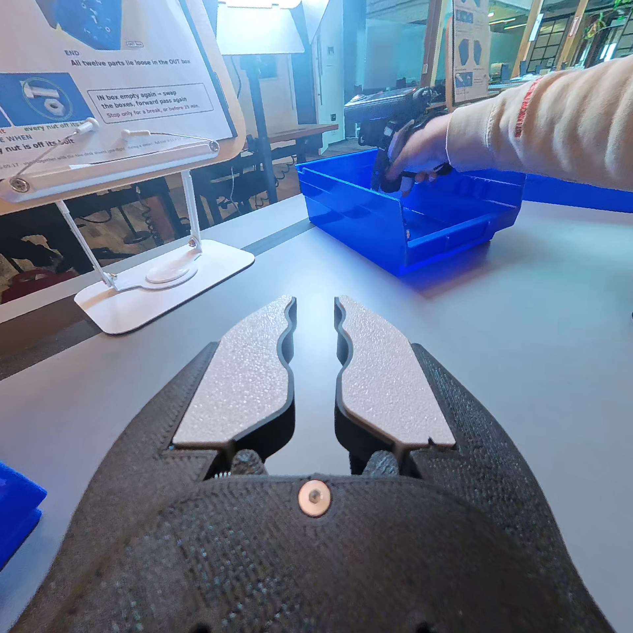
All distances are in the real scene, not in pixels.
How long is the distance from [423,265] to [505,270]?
10.5 cm

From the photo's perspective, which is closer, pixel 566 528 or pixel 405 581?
pixel 405 581

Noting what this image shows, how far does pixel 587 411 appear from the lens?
0.197 metres

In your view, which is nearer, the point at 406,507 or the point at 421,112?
the point at 406,507

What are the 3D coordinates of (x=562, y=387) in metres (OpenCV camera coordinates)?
(0.198, 0.057, 0.214)

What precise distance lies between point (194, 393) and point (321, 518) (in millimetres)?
47

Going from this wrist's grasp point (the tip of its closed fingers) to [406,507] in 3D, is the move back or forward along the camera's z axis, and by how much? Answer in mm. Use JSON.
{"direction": "back", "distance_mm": 96}

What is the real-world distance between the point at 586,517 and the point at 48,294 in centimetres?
62.9

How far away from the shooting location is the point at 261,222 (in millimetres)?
561

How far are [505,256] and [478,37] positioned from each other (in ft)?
3.231

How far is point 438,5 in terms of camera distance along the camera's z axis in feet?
12.049

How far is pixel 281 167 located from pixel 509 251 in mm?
3696

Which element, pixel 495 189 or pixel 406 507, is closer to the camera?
pixel 406 507

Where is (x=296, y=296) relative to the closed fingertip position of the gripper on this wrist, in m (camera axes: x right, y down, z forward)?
(-0.025, -0.016, 0.191)

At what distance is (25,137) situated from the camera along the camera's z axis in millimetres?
231

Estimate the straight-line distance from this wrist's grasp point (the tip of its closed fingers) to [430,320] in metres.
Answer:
0.189

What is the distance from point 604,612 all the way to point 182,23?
0.580m

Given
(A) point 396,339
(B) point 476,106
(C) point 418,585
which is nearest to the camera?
(C) point 418,585

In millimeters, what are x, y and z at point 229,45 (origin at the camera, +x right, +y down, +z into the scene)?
(-156, -488, 478)

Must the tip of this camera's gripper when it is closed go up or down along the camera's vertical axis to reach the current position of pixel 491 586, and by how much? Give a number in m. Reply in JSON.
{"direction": "down", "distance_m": 0.049}

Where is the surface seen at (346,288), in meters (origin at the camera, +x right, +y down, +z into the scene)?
(0.040, -0.037, 0.347)

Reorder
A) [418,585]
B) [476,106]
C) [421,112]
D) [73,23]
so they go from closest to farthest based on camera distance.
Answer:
1. [418,585]
2. [73,23]
3. [476,106]
4. [421,112]

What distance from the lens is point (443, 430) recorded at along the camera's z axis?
6.6 centimetres

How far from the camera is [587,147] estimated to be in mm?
250

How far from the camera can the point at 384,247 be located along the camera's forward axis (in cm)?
34.8

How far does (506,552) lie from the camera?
0.143ft

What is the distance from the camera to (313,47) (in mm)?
4393
